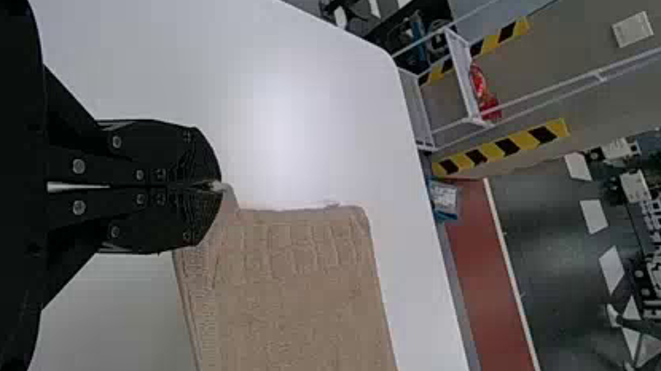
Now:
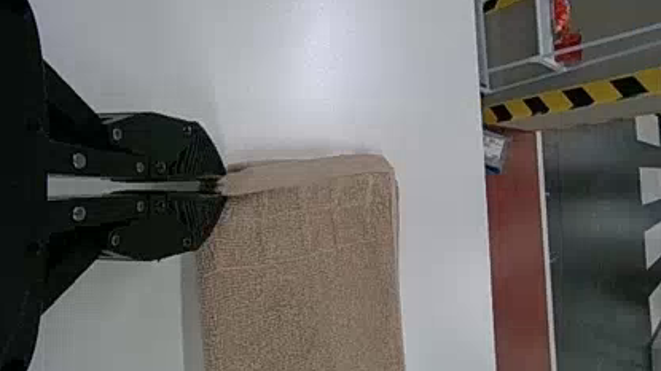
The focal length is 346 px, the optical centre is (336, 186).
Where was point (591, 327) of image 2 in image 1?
[573, 357]
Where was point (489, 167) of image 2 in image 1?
[448, 215]
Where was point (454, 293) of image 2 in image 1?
[419, 289]
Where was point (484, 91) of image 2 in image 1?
[431, 149]
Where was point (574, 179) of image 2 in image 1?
[525, 217]
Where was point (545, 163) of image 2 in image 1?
[496, 206]
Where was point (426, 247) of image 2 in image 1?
[393, 257]
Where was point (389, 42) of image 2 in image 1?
[351, 127]
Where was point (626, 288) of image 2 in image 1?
[596, 315]
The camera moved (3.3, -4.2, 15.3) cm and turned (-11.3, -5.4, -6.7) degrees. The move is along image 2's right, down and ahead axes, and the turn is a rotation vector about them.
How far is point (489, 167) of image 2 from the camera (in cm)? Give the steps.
In image 1: (448, 215)
Lens distortion: small
Corrected for the turn = (448, 215) rotated by (11.3, 5.4, 6.7) degrees = (485, 162)
Parallax in y = 162 - 167 = -5 px, too small to triangulate
Estimated depth ~ 188.4 cm
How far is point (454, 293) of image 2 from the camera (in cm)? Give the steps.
In image 1: (419, 289)
Lens distortion: small
Corrected for the turn = (419, 289) rotated by (11.3, 5.4, 6.7) degrees = (442, 230)
Parallax in y = 230 - 293 = -63 px
Pixels from centre = 230 - 186 = 44 px
Depth = (focal length * move down - pixels from centre * move ahead) / parallax = (346 * (-4.2) - 44 * 15.3) / (-63) = (-1453.2 - 673.2) / (-63) = -2126.4 / (-63) = 33.8 cm
